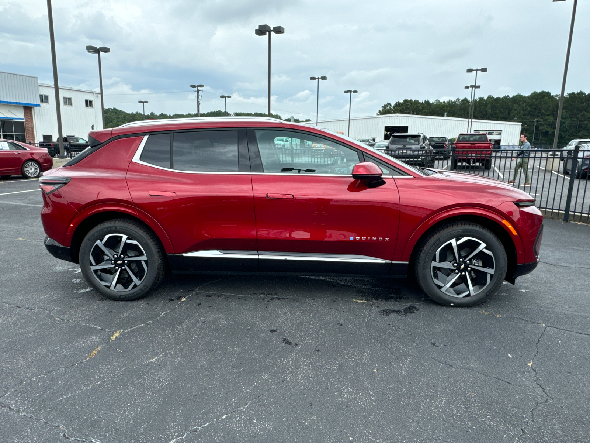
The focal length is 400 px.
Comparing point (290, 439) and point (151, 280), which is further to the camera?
point (151, 280)

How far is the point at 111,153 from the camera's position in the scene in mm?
3820

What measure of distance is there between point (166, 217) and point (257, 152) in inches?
40.2

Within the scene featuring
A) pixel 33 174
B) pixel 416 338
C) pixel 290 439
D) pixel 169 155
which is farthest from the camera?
pixel 33 174

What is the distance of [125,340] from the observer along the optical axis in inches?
123

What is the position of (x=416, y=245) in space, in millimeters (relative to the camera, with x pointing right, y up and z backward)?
(1125, -224, -3727)

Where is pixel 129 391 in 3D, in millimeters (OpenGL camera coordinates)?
(-1031, -1056, -2496)

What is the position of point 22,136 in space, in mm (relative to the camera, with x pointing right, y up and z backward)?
(-24621, 7718, -36281)

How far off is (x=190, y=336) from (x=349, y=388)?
1.35 m

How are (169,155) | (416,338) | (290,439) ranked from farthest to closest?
(169,155)
(416,338)
(290,439)

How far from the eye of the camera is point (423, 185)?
362 cm

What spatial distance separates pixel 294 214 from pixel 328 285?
1.15 metres

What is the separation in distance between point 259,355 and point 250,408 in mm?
581

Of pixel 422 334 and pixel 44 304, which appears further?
pixel 44 304

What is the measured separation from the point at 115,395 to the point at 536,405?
2.53 meters

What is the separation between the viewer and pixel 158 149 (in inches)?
149

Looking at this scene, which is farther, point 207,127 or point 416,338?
point 207,127

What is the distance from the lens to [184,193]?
3627mm

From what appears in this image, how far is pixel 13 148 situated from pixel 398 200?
15980mm

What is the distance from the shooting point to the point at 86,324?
3408 mm

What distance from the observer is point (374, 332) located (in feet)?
10.7

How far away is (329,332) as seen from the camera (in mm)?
3268

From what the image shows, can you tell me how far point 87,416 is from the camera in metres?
2.27
